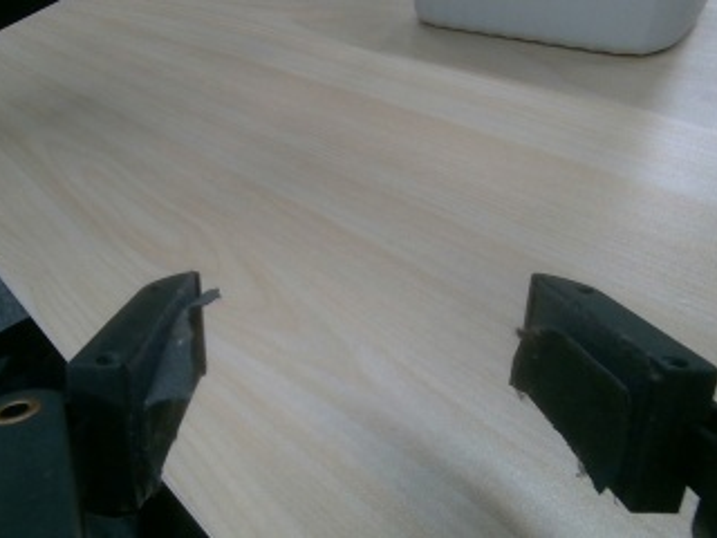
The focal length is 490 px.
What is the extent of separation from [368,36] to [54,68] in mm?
236

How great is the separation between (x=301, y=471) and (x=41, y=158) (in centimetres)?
24.6

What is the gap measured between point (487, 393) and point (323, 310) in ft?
0.203

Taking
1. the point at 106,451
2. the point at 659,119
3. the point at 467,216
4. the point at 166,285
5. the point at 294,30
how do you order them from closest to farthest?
the point at 106,451 → the point at 166,285 → the point at 467,216 → the point at 659,119 → the point at 294,30

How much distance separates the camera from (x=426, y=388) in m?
0.153

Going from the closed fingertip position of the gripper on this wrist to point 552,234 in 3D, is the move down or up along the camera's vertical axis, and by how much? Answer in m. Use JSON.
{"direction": "up", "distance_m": 0.019}

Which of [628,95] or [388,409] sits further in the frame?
[628,95]

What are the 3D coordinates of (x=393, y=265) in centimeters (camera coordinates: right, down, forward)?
(1.3, -0.1, 18.5)

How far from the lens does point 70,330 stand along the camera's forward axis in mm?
185

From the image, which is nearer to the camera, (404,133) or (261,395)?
(261,395)

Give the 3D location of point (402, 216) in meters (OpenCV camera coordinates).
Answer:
(0.017, -0.021, 0.201)

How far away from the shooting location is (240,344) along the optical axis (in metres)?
0.172

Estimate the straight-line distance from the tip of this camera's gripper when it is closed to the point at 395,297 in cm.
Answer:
6.5

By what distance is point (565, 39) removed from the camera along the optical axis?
0.256m

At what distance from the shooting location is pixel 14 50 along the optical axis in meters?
0.378

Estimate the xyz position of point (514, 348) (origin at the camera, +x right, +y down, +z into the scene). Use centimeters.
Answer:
(4.9, 2.5, 15.8)

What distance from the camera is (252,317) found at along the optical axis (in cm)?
17.9

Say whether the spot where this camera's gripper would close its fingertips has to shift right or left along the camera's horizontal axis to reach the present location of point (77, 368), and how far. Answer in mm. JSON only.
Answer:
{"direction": "left", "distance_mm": 37}

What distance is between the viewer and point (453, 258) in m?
0.184

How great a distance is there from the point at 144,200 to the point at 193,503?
149 mm

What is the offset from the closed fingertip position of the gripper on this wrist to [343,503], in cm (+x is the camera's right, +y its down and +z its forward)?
(-0.3, 5.9, 2.2)

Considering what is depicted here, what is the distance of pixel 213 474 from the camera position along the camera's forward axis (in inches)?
5.66

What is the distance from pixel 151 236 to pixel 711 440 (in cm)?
20.6

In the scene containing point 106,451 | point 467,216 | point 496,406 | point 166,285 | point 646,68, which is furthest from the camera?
point 646,68

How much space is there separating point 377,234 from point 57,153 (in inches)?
8.05

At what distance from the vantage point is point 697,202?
186 millimetres

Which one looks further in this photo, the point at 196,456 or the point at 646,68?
the point at 646,68
